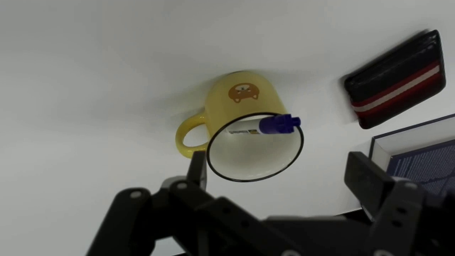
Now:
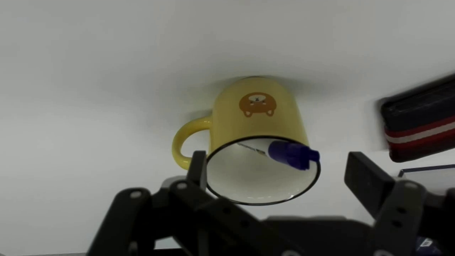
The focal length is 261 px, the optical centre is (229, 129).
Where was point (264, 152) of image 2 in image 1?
[256, 129]
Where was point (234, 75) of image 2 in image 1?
[219, 73]
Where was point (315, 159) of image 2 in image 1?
[297, 124]
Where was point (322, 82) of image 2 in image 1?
[293, 68]
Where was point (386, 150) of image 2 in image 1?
[357, 121]
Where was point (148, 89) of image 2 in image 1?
[146, 96]
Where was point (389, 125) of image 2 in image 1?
[353, 97]
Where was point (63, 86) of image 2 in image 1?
[69, 105]
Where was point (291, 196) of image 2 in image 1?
[285, 166]
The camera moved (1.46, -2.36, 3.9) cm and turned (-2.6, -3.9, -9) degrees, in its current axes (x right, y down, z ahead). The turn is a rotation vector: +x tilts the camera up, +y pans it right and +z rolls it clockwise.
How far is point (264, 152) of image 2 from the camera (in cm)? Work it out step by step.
Same point in image 1: (256, 129)
Lens distortion: small
With the camera's turn undone = (256, 129) rotated by (2.6, 3.9, 9) degrees = (275, 123)
Disparity in y = 123 - 152 = -29 px
Pixels from centre = 123 - 129 = -6 px
Depth = (focal length * move down - pixels from centre * move ahead) / disparity = (261 * (-2.36) - (-6) * 3.9) / (-29) = (-615.96 - (-23.4)) / (-29) = -592.56 / (-29) = 20.4 cm
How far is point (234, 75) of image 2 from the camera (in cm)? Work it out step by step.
Same point in image 1: (219, 73)
Lens distortion: small
With the camera's turn undone = (219, 73) rotated by (2.6, 3.9, 9) degrees = (247, 61)
Disparity in y = 61 - 75 = -14 px
Pixels from centre = 61 - 129 = -68 px
Depth = (focal length * move down - pixels from centre * move ahead) / disparity = (261 * (-2.36) - (-68) * 3.9) / (-14) = (-615.96 - (-265.2)) / (-14) = -350.76 / (-14) = 25.1 cm
